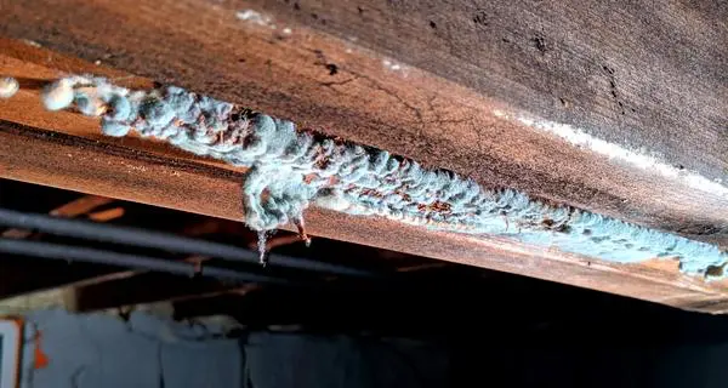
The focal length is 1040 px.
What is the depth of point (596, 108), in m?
0.537
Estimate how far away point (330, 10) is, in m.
0.442
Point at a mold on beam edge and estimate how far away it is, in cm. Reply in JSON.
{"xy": [362, 177], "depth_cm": 55.4}
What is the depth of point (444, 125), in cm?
50.7
